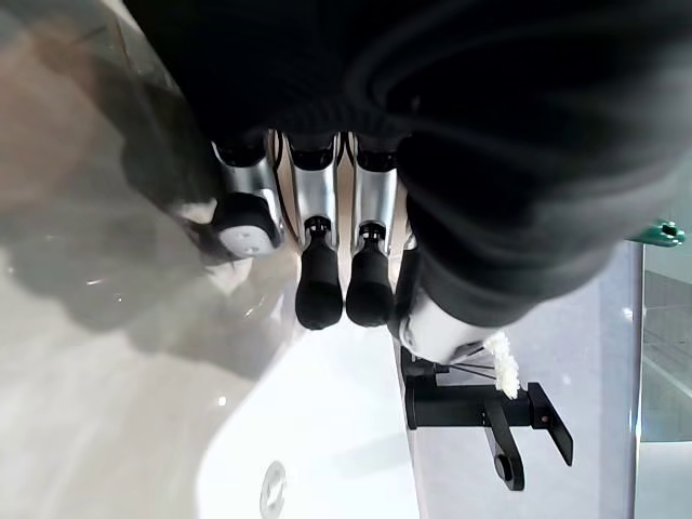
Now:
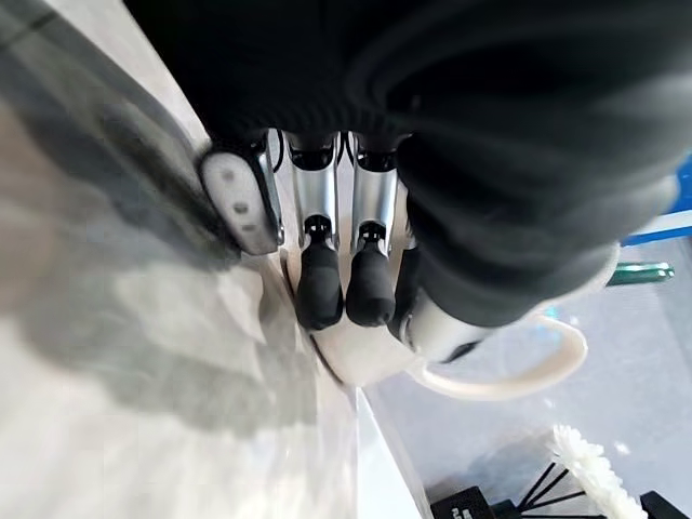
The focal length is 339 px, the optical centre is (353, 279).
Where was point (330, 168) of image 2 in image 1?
on the gripper
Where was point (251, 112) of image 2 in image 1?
on the gripper
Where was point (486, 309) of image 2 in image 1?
on the gripper
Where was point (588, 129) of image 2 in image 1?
on the gripper
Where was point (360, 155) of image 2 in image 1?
on the gripper
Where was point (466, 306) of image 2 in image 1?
on the gripper
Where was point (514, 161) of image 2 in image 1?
on the gripper
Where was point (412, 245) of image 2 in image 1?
on the gripper
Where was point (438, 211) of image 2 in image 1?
on the gripper
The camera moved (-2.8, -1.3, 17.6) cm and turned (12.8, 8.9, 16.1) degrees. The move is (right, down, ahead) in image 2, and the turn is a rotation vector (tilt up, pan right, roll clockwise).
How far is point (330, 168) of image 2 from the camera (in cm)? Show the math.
In image 1: it moves with the camera, so can't triangulate
Estimated depth ~ 12.9 cm
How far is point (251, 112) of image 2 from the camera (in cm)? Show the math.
In image 1: it moves with the camera, so can't triangulate
Estimated depth ~ 7.4 cm
